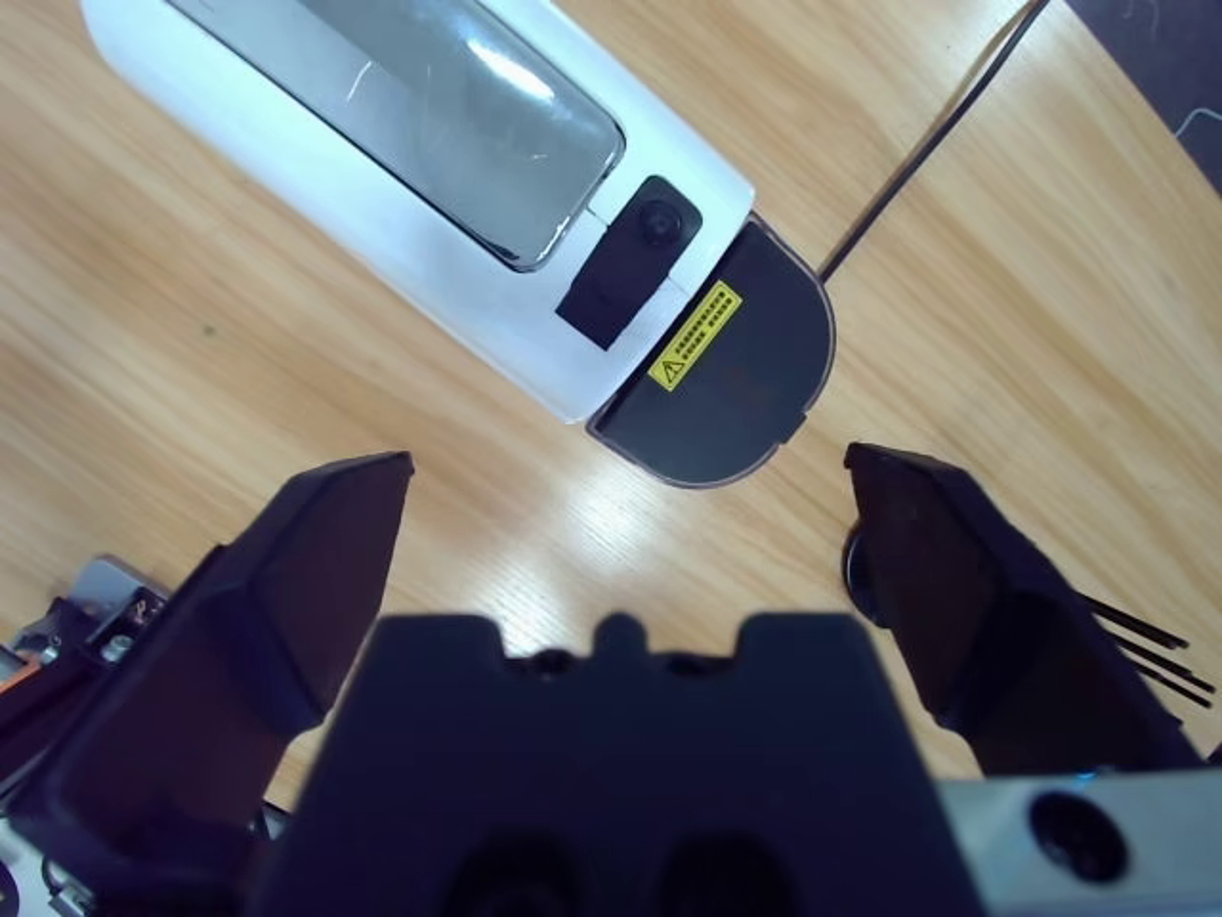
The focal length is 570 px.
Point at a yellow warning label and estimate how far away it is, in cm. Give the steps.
Position in the image: (718, 306)
Endpoints: (658, 383), (732, 288)
Apparent size = √((732 − 658)² + (383 − 288)²) = 120 px
Real size ≈ 4.6 cm
Depth = focal length × real size ÷ apparent size = 570 × 4.6 ÷ 120 = 21.9 cm
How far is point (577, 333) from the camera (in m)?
0.170
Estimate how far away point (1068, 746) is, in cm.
6.6
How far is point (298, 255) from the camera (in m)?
0.351
